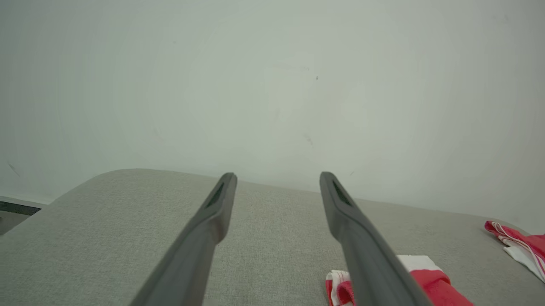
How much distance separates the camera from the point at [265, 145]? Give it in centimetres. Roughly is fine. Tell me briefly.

The point at [265, 145] appears at a camera distance of 58 centimetres.

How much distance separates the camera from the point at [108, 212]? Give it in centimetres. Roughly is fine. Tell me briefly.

The point at [108, 212] appears at a camera distance of 29 centimetres.

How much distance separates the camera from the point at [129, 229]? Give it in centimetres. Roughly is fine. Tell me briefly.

The point at [129, 229] appears at a camera distance of 27 centimetres.

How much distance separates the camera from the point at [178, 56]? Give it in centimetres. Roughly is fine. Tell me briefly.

The point at [178, 56] appears at a camera distance of 50 centimetres.

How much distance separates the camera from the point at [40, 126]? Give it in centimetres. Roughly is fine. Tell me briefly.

The point at [40, 126] appears at a camera distance of 56 centimetres.

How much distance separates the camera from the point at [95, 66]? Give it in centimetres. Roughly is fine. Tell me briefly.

The point at [95, 66] appears at a camera distance of 51 centimetres.

